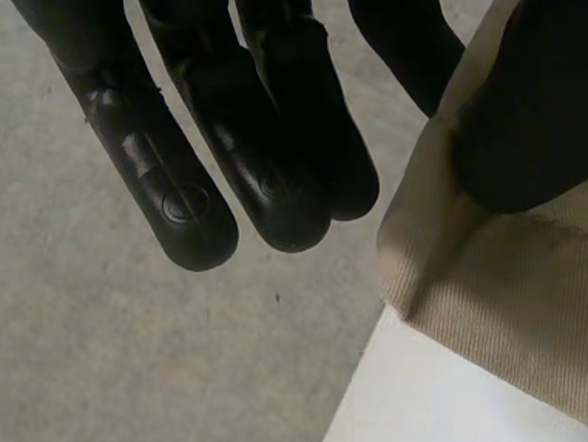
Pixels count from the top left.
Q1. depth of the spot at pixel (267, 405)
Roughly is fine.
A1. 577 mm

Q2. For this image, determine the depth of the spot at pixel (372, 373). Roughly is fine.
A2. 533 mm

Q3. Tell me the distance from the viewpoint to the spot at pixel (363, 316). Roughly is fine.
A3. 584 mm

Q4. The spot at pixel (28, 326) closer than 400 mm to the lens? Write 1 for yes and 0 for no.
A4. 0

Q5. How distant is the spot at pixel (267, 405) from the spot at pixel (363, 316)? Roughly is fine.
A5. 126 mm

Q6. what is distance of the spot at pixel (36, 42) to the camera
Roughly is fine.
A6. 544 mm

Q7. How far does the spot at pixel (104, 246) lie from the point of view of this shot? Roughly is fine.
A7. 556 mm

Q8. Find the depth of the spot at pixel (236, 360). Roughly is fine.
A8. 573 mm

